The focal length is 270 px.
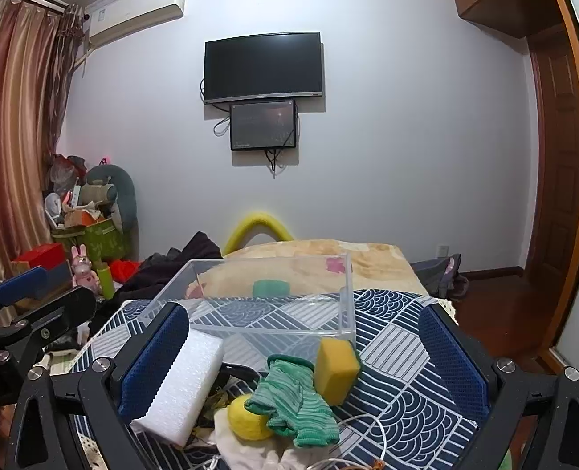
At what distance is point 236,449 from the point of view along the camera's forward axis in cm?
17.7

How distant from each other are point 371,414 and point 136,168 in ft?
6.431

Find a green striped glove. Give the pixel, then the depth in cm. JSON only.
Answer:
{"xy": [294, 403], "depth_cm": 19.2}

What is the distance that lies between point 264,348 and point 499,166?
6.851ft

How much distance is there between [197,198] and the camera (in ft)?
5.639

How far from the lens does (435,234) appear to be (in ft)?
5.606

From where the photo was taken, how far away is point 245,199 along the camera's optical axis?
1.706 meters

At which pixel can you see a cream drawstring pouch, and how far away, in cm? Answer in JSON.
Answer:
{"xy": [256, 456], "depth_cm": 17.0}

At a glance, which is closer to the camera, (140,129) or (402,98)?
(402,98)

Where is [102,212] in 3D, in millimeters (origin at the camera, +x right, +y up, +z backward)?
(-1256, 145, -1537)

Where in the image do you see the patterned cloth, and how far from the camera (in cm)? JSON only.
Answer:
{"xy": [412, 385], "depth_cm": 23.6}

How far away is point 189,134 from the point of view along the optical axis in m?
1.604

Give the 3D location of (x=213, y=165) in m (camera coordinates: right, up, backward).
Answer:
(-0.484, 0.434, -1.654)

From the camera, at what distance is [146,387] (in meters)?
0.074

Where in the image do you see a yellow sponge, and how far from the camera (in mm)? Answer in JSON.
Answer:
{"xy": [336, 372], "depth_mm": 207}

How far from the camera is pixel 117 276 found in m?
1.091

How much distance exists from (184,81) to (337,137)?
1.066 metres

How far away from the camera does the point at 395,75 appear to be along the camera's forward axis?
1.427m

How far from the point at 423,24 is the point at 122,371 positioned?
2135 mm

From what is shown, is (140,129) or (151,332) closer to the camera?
(151,332)
